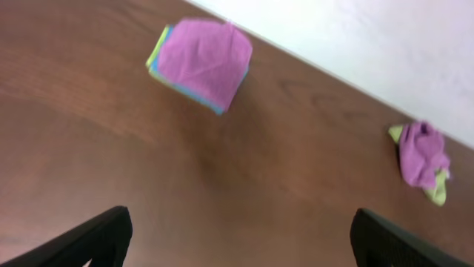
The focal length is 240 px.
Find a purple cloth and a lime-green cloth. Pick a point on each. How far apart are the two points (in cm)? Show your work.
Purple cloth: pixel (424, 158), depth ≈ 62.3 cm
Lime-green cloth: pixel (435, 193), depth ≈ 63.8 cm
Difference in the image plane ≈ 10.5 cm
Depth difference = 63.8 − 62.3 = 1.5 cm
Total distance = √(difference in the image plane² + depth difference²) = √(10.5² + 1.5²) = 10.6 cm
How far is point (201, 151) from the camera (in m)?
0.46
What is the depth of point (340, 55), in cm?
63.1
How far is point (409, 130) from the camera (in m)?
0.64
